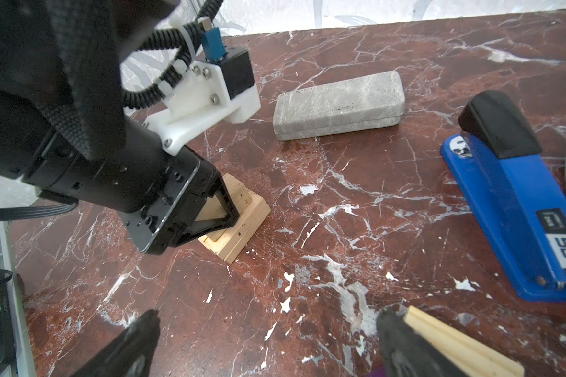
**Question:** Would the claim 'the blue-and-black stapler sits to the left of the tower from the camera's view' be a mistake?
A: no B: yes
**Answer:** B: yes

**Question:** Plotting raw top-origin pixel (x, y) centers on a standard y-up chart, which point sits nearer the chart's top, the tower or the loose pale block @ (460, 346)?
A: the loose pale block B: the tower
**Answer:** A: the loose pale block

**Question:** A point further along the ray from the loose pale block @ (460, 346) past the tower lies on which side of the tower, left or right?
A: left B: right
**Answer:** A: left

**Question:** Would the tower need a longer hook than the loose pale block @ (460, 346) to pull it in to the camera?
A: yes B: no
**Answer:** A: yes

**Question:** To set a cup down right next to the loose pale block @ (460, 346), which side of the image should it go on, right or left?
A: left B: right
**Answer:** B: right

